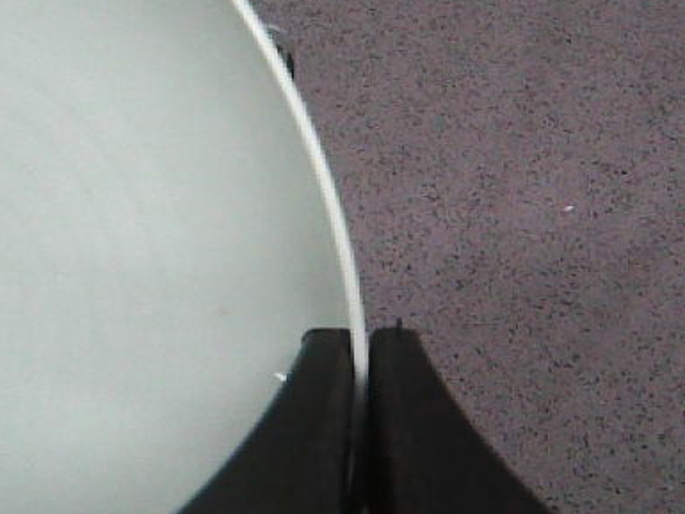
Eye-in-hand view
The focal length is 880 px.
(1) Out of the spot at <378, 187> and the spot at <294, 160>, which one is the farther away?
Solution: The spot at <378, 187>
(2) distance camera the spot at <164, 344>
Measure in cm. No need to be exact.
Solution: 16 cm
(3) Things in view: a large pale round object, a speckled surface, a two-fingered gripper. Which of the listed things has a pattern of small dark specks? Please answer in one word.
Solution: Surface
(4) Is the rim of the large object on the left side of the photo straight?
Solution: No, the rim of that object is curved.
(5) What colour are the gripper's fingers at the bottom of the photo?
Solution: Black or very dark grey.
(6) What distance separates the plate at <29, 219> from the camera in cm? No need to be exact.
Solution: 16 cm
